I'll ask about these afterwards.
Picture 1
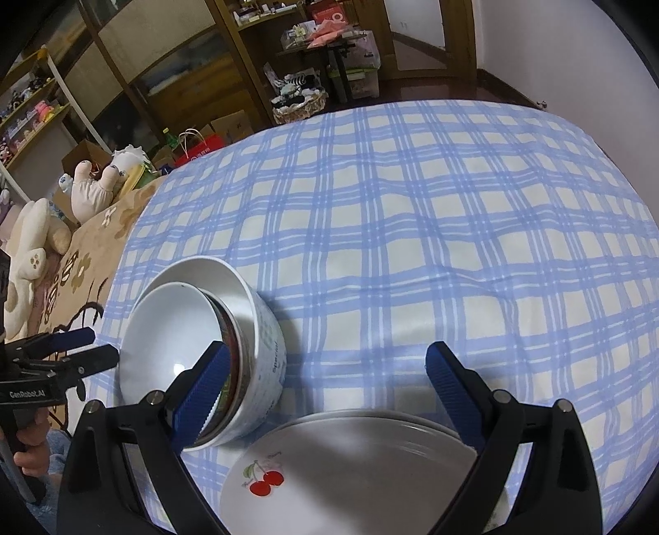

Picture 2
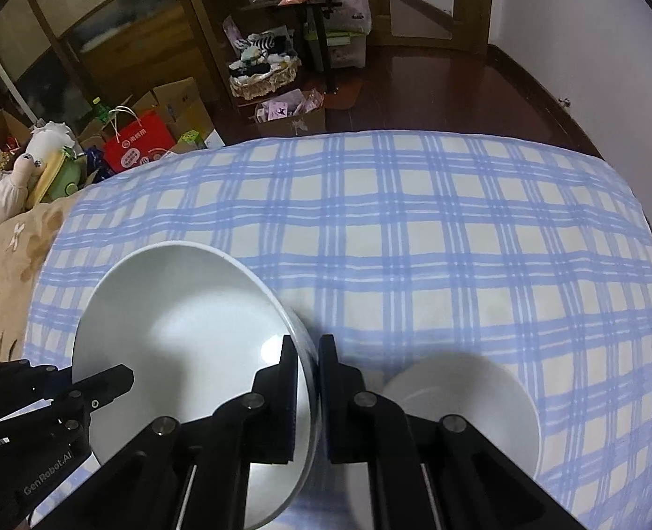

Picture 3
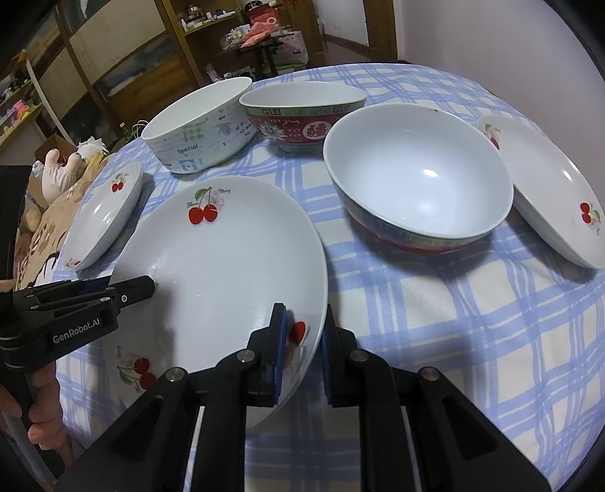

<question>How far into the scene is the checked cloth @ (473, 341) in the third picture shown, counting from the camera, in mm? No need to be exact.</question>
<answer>95 millimetres</answer>
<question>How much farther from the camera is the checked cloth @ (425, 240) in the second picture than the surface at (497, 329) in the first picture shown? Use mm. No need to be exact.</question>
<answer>77 millimetres</answer>
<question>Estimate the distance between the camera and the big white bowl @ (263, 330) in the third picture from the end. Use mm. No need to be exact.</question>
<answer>146 millimetres</answer>
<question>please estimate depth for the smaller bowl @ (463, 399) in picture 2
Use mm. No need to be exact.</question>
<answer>138 millimetres</answer>
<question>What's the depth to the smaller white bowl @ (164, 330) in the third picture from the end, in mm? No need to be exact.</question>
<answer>169 millimetres</answer>
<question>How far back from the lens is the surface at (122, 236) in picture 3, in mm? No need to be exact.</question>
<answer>217 millimetres</answer>
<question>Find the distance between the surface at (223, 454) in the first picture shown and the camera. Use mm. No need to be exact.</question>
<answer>156 millimetres</answer>
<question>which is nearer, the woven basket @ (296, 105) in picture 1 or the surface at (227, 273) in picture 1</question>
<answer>The surface at (227, 273) in picture 1</answer>
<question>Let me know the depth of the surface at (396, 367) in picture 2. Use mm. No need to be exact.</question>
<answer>180 millimetres</answer>
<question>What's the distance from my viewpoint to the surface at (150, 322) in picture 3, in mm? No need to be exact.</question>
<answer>150 millimetres</answer>
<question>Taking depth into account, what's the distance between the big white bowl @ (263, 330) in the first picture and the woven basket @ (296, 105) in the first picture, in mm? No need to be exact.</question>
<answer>1207 millimetres</answer>
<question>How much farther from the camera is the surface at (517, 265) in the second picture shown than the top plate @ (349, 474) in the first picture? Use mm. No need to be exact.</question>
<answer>73 millimetres</answer>
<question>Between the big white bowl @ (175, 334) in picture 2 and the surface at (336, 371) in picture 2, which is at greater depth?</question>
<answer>The big white bowl @ (175, 334) in picture 2</answer>
